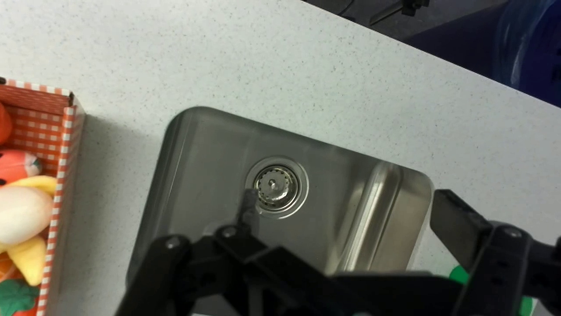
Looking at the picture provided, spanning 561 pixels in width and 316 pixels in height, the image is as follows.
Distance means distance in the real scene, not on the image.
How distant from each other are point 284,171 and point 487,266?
1.648 ft

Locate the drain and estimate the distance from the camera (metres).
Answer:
(277, 185), 0.591 metres

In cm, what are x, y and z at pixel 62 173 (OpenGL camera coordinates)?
(-18.4, -1.2, -27.1)

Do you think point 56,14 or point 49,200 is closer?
point 49,200

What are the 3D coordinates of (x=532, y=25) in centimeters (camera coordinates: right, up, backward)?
(52.8, 28.2, -67.9)

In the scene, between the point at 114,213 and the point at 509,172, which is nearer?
the point at 114,213

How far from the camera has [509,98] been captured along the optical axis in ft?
1.541

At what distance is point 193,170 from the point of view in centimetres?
53.7

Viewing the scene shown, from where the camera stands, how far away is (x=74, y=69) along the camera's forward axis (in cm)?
34.8

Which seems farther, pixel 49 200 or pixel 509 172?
pixel 509 172

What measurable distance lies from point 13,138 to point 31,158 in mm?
44

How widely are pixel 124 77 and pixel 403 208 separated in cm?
45.7

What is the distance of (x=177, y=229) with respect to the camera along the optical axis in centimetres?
54.8

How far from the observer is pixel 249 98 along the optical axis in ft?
1.288

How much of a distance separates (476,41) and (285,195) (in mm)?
673

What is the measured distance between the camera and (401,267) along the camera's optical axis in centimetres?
50.8

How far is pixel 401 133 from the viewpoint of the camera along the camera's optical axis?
44.4 cm

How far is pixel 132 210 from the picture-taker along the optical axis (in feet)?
1.263
